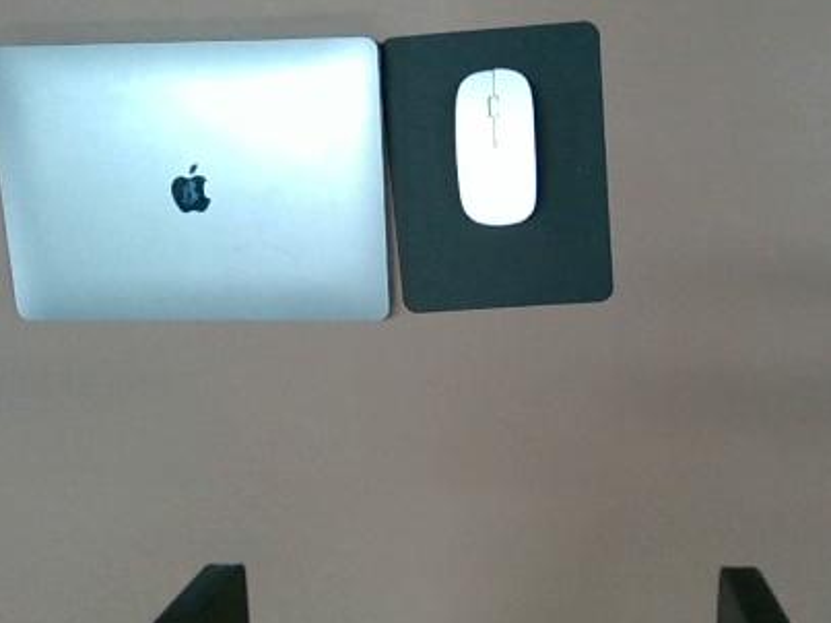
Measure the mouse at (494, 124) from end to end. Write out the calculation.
Physical size ≈ 11.5 cm
Edge pixels: (492, 69), (498, 225)
Size in the image = √((498 - 492)² + (225 - 69)²) = 156 px
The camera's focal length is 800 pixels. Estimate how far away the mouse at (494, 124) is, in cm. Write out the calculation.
Distance = focal length · physical size / size in the image = 800 · 11.5 / 156 = 59.0 cm
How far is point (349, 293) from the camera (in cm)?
62.1
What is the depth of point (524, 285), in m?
0.621
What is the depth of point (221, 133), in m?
0.601
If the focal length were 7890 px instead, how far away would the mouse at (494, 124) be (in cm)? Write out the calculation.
Distance = focal length · physical size / size in the image = 7890 · 11.5 / 156 = 581.6 cm
